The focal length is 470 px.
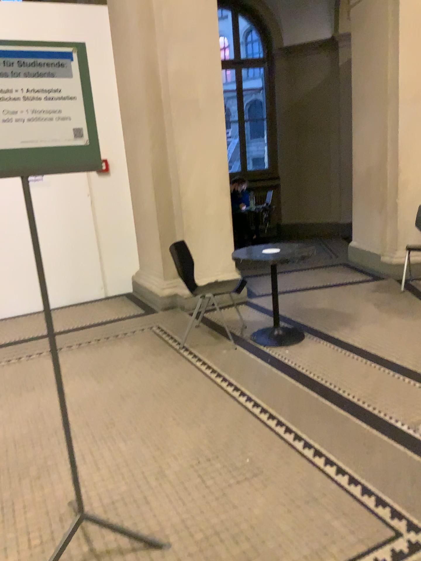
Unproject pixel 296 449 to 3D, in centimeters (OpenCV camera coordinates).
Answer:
(42, 85, 228)

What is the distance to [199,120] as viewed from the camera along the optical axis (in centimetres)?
445

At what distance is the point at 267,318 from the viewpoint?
13.7 feet

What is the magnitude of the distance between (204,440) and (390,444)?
0.92m

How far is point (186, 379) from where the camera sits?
3.12 meters

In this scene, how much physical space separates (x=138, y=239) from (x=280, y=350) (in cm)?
221

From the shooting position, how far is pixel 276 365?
3199 mm

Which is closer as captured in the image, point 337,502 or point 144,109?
point 337,502

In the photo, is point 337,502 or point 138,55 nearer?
point 337,502

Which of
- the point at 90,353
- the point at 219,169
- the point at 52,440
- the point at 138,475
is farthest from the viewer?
the point at 219,169

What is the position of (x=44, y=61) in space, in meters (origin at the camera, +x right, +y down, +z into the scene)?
(-0.52, -0.67, 1.46)

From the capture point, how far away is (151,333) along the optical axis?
404 cm

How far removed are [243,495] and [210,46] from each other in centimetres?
387

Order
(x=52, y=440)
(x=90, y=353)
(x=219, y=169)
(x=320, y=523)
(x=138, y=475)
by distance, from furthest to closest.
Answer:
1. (x=219, y=169)
2. (x=90, y=353)
3. (x=52, y=440)
4. (x=138, y=475)
5. (x=320, y=523)

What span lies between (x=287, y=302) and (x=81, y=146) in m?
3.29

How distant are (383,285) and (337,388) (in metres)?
2.29

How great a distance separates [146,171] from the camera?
4605mm

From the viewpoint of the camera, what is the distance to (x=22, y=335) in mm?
4391

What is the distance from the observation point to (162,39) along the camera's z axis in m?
4.25

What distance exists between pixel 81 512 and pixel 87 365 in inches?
63.6

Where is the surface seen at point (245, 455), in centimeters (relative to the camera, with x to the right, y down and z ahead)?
(18, 88, 226)

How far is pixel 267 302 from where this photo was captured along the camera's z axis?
458 centimetres

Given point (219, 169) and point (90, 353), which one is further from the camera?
point (219, 169)
